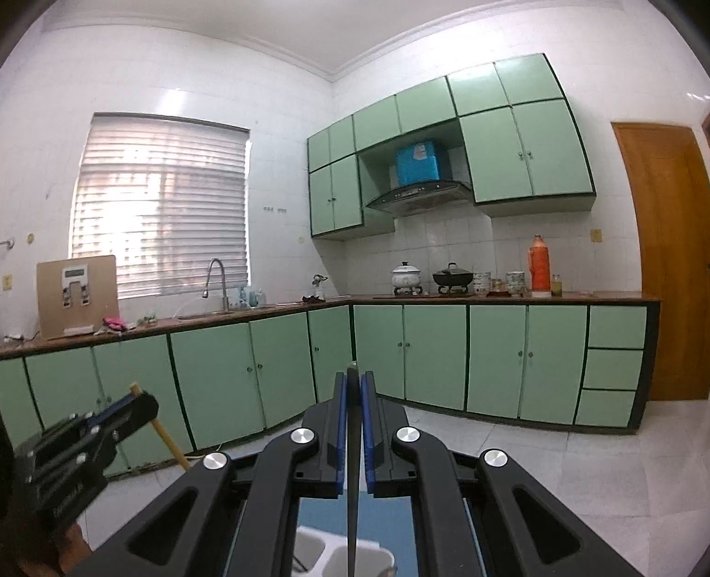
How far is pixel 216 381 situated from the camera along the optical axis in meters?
1.362

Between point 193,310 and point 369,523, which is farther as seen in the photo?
point 193,310

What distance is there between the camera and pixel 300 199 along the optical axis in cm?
255.2

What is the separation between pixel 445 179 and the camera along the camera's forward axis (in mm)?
2000

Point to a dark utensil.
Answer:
(353, 492)

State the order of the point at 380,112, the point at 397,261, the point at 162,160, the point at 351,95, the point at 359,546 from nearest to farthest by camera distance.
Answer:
the point at 359,546 < the point at 162,160 < the point at 380,112 < the point at 397,261 < the point at 351,95

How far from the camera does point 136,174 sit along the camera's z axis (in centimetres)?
143.9

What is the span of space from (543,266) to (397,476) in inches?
64.30

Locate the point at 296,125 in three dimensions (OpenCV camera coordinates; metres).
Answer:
(-0.587, -1.675, 2.528)

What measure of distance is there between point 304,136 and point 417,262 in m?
1.722

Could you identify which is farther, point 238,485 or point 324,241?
point 324,241

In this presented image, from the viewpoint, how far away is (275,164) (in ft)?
7.704

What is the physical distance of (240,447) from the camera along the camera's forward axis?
1395mm

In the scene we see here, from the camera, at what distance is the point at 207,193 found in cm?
188.1

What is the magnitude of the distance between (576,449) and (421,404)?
44.23 inches

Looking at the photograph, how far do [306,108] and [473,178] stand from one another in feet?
6.841

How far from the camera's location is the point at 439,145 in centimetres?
200.0

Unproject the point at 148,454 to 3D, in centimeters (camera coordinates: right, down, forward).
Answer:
(-111.1, 86.5, 101.7)
